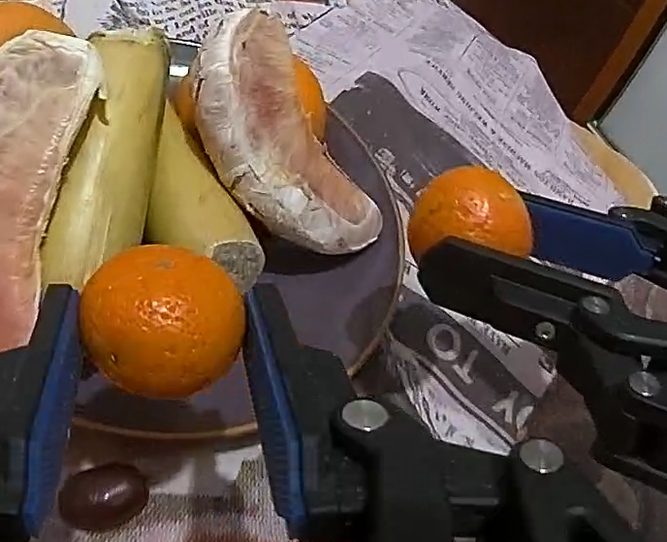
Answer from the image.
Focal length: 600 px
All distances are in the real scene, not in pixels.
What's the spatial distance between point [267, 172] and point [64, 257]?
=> 2.9 in
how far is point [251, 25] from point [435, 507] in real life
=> 6.8 in
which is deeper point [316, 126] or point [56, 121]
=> point [316, 126]
